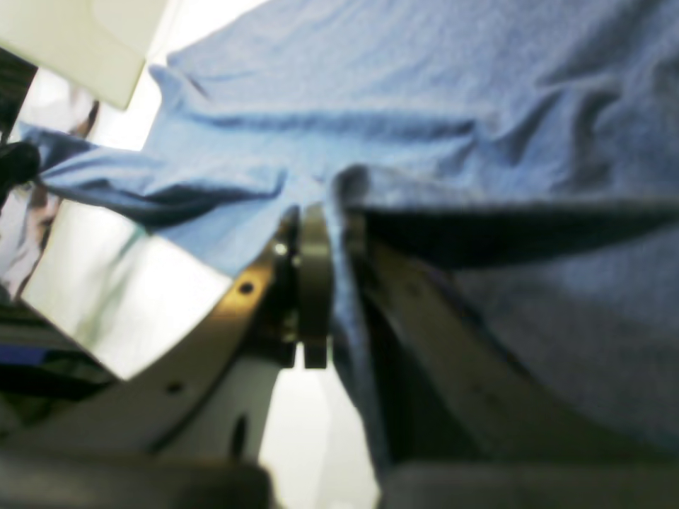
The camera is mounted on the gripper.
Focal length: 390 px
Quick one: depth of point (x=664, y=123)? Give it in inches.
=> 7.2 in
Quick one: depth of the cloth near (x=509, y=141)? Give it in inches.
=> 8.5 in
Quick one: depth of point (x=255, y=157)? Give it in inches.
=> 13.7 in
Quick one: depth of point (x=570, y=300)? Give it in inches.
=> 7.0 in
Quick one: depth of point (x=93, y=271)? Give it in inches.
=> 19.5 in
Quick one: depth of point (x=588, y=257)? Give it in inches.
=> 6.8 in
